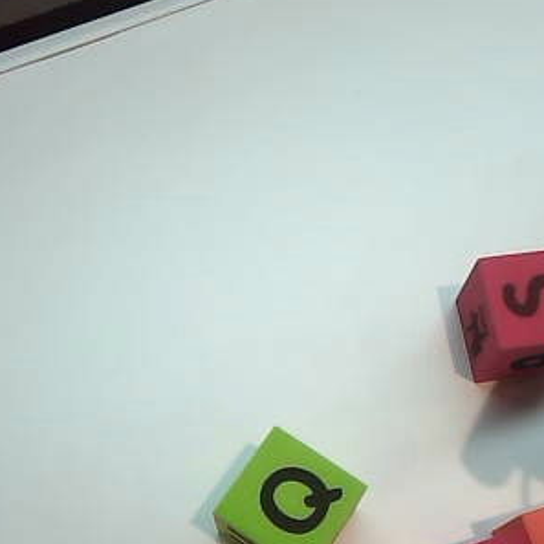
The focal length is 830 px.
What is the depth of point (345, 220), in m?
0.475
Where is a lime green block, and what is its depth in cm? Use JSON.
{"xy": [284, 511], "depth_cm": 37.0}
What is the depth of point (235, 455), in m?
0.427
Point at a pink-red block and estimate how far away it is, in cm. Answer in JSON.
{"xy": [524, 308], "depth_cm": 40.9}
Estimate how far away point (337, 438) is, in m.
0.434
